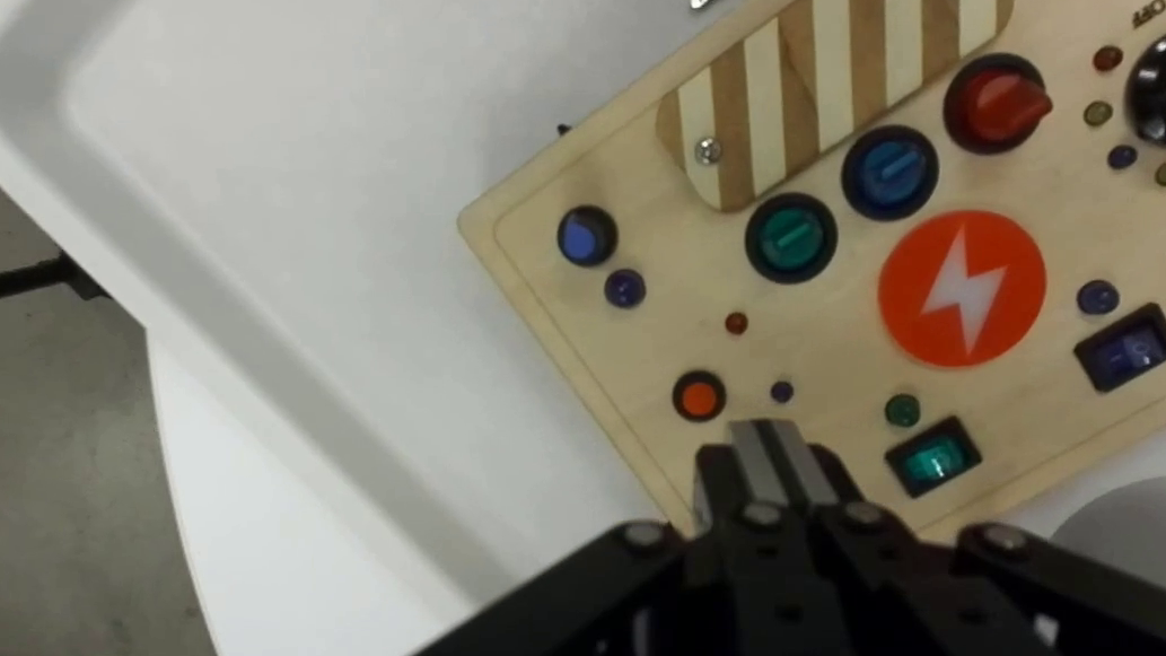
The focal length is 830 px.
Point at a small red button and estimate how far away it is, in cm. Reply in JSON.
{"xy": [1004, 101], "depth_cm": 18.1}
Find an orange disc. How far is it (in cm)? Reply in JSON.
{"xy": [963, 270], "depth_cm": 19.8}
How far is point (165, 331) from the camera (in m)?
0.242
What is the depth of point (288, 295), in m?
0.256
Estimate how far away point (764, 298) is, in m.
0.205
